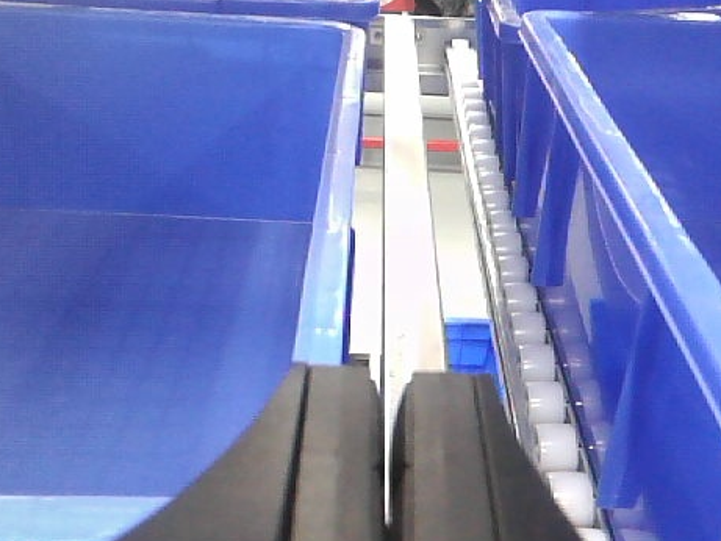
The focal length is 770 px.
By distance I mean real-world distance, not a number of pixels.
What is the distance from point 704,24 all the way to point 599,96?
0.083 metres

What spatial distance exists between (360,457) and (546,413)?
1.249 ft

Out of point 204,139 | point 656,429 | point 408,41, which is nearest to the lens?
point 656,429

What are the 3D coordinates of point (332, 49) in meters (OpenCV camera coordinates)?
(-0.019, -0.149, 0.515)

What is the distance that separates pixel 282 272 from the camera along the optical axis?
0.539 m

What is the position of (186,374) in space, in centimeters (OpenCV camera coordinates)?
(-10.1, 6.1, 45.5)

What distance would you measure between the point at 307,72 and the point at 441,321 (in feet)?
0.632

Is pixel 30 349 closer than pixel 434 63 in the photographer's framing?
Yes

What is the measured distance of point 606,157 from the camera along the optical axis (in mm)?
351

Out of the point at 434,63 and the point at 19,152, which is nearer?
the point at 19,152

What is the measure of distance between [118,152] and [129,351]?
164mm

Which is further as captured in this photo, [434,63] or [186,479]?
[434,63]

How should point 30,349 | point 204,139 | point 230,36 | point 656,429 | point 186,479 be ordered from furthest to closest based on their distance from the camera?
point 204,139, point 230,36, point 30,349, point 186,479, point 656,429

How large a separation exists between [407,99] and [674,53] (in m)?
0.284

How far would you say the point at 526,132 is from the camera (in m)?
0.548

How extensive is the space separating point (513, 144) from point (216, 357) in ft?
1.013

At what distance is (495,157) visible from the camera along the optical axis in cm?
71.7

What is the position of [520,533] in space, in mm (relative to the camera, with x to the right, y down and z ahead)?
(17, 28, 83)

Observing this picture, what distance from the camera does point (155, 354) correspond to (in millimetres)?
469

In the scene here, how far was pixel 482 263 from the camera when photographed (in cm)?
61.1

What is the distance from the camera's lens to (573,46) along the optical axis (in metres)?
0.551

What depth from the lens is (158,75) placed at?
52.6cm

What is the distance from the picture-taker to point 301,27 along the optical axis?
1.667 feet
